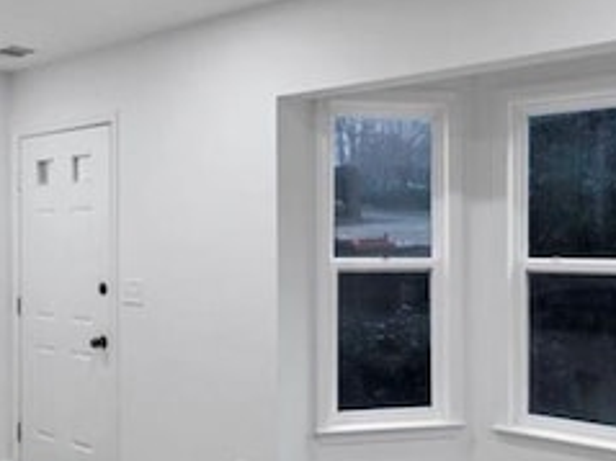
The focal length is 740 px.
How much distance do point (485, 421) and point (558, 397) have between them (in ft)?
1.15

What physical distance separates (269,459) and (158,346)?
90 cm

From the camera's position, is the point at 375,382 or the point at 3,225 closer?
the point at 375,382

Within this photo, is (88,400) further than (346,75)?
Yes

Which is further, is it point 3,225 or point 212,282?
point 3,225

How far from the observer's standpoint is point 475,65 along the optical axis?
2698 millimetres

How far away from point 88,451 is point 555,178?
2970 mm

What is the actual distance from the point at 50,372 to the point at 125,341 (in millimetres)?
807

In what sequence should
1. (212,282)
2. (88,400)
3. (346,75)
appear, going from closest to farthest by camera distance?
(346,75)
(212,282)
(88,400)

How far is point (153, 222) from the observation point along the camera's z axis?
392cm

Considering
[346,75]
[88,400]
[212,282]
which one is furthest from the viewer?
[88,400]

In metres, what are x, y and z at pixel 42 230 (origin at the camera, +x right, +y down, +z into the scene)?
(-1.61, -0.01, 4.60)

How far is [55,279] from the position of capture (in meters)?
4.52

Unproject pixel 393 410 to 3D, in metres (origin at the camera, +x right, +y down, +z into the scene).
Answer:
(0.41, 0.86, 3.56)

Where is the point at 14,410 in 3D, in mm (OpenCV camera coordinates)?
(-1829, 1124, 4772)

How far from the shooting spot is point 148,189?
3.94m

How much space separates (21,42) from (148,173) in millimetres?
994

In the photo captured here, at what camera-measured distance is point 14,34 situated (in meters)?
3.86

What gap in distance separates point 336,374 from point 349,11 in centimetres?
169

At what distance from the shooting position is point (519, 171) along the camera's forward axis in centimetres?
338

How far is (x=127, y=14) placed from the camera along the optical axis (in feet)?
11.5

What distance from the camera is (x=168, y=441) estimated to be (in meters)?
3.84

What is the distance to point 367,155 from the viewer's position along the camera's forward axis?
3557 mm
